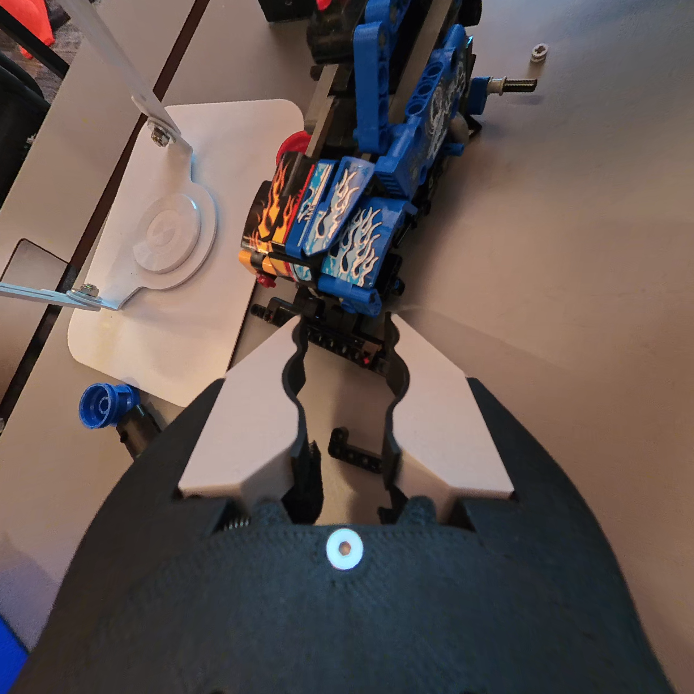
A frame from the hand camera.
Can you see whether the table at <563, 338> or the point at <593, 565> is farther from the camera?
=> The table at <563, 338>.
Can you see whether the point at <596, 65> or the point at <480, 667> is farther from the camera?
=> The point at <596, 65>.
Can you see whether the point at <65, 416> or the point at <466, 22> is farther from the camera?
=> The point at <65, 416>.
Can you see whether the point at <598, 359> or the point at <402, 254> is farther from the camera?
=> The point at <402, 254>.
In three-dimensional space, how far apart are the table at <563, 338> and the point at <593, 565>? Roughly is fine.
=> 110 mm.
